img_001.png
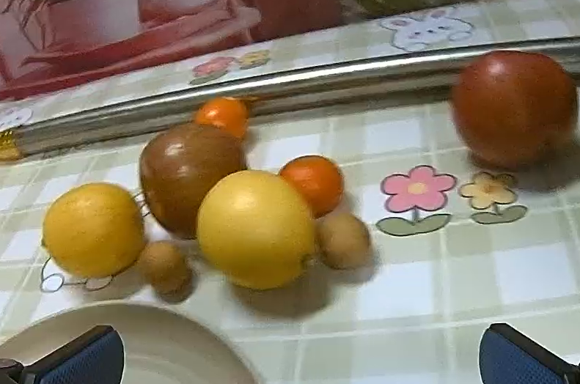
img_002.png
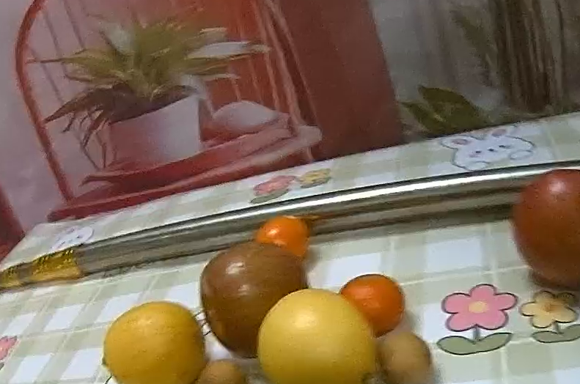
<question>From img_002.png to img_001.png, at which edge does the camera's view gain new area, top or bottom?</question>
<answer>Bottom</answer>
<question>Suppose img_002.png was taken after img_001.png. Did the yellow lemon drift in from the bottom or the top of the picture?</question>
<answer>The top</answer>
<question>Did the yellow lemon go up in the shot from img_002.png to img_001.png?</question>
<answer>Yes</answer>
